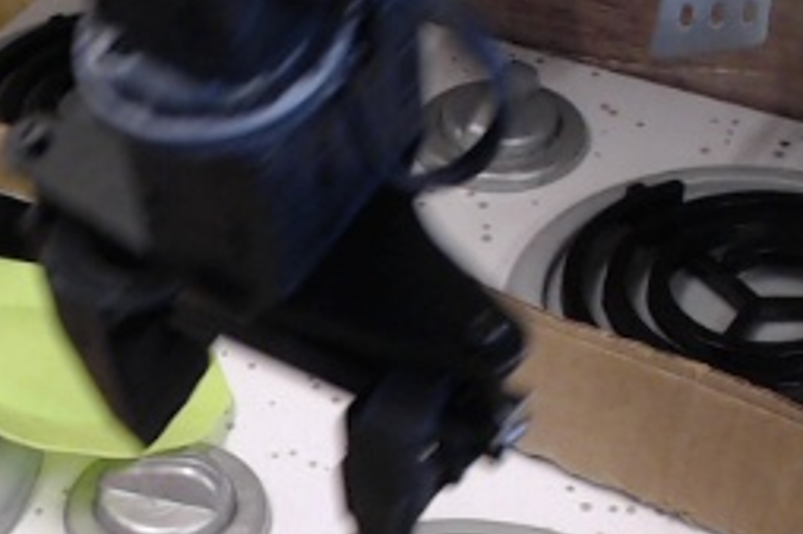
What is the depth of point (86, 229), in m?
0.340
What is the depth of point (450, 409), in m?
0.315
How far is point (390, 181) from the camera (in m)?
0.319
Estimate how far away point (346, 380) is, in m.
0.327
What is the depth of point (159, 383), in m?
0.374
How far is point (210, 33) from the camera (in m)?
0.262
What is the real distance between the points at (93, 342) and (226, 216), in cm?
6.2
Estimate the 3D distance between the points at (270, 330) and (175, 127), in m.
0.064
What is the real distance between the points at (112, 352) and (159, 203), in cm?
5.2
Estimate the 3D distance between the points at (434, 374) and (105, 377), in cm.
7.6
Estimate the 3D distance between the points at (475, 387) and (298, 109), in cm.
5.9
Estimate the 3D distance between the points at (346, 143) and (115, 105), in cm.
4.4
